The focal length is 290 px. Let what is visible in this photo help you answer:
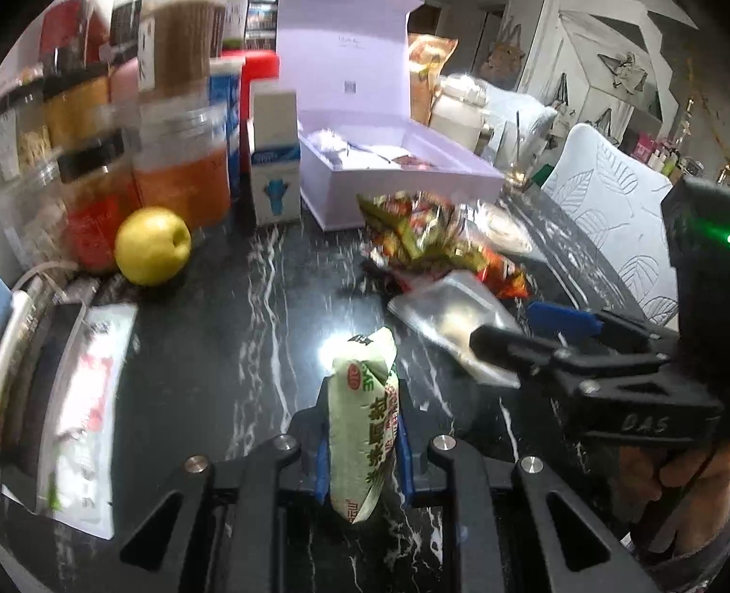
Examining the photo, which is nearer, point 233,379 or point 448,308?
point 233,379

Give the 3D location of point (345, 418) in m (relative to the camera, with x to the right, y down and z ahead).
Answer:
(-0.006, 0.036, 0.081)

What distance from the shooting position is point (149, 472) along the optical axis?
0.096 m

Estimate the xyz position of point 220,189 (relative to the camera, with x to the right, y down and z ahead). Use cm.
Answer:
(-11.5, -8.7, 20.2)

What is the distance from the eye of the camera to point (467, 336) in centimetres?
16.7

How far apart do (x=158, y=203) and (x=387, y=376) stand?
20.5 cm

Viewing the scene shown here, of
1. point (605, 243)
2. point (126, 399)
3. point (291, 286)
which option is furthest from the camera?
point (605, 243)

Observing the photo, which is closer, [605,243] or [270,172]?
[270,172]

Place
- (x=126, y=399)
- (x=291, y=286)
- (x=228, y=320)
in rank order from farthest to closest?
(x=291, y=286) → (x=228, y=320) → (x=126, y=399)

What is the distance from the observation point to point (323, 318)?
184mm

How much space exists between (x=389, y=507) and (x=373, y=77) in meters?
0.511

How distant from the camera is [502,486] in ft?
0.201

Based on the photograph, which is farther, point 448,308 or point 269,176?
point 269,176

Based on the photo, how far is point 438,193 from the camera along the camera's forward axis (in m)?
0.276

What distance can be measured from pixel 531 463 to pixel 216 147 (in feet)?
0.822

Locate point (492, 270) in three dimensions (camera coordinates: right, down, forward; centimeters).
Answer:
(9.3, -2.0, 20.0)

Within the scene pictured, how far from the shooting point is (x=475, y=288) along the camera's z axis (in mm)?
183

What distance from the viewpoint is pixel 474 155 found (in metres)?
0.335

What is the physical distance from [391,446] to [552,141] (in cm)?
246.6

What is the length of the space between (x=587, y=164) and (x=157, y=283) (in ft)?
2.409

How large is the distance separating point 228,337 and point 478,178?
28.4cm

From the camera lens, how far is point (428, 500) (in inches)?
2.49

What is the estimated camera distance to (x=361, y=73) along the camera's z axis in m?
0.354
